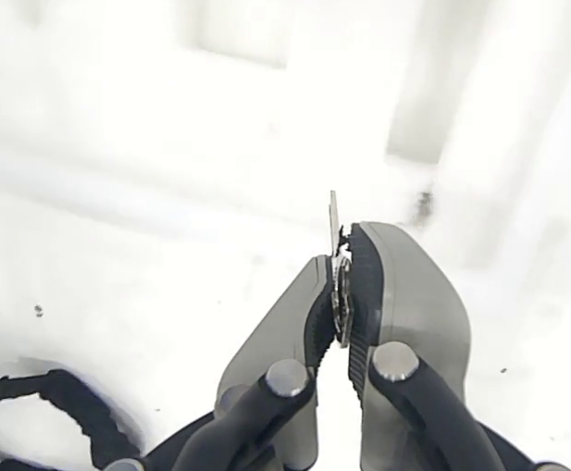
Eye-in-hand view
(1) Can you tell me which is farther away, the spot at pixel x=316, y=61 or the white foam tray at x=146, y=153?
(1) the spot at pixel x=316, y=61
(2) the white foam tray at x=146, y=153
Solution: (2) the white foam tray at x=146, y=153
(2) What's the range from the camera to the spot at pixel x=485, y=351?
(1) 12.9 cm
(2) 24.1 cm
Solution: (2) 24.1 cm
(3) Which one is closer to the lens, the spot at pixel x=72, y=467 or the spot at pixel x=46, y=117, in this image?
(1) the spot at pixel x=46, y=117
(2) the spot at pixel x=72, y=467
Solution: (1) the spot at pixel x=46, y=117
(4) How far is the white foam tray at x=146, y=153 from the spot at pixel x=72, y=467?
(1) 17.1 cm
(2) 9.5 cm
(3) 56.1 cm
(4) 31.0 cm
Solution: (4) 31.0 cm
